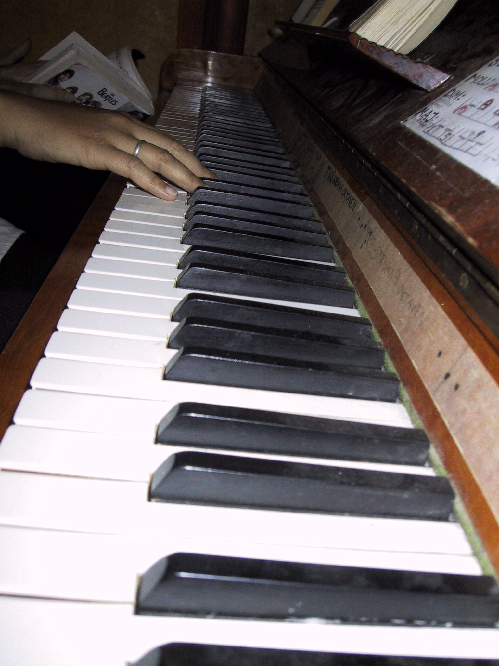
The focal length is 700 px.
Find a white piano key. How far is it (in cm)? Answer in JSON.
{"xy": [100, 412], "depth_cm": 24.6}
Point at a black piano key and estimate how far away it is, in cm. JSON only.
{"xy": [298, 488], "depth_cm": 23.1}
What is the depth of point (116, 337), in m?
0.276
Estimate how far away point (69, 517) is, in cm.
22.0
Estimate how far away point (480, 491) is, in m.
0.229
